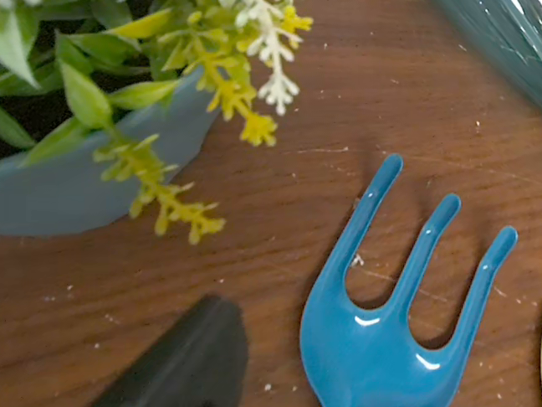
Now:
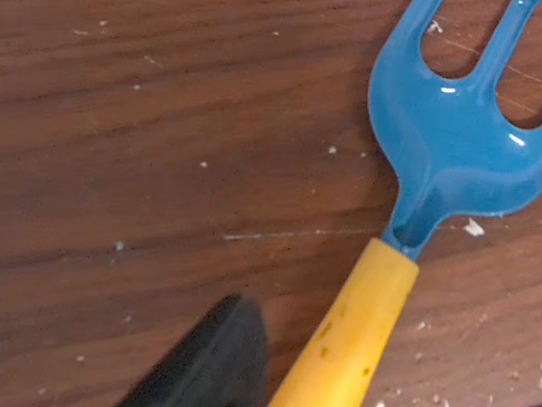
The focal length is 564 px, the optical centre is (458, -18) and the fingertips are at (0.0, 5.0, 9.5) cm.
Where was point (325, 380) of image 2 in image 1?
out of view
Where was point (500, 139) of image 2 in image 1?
[411, 362]
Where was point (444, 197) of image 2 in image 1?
out of view
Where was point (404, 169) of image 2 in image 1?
[329, 401]
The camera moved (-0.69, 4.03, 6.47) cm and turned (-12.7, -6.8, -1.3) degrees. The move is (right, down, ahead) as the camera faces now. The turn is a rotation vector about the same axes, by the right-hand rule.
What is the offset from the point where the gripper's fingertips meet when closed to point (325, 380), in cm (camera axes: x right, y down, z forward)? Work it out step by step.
Match in image 1: out of view, so can't triangulate
Depth by eye: about 15.2 cm
Right of the camera: about -3.6 cm
Down from the camera: about 10.0 cm
Offset = (right, down, depth) - fingertips = (-3.6, 10.0, 15.2) - (0.0, 5.0, 9.5) = (-3.6, 5.0, 5.7) cm
Would closing now pinch that exact spot? no
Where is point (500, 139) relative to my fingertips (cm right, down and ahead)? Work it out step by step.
Match in image 1: (411, 362)
Lens distortion: small, but non-square pixels can throw off triangulation
Depth by eye: about 19.3 cm
Right of the camera: about 1.4 cm
Down from the camera: about 5.0 cm
Offset = (right, down, depth) - fingertips = (1.4, 5.0, 19.3) - (0.0, 5.0, 9.5) = (1.4, 0.0, 9.8) cm
Would closing now pinch that exact spot? no
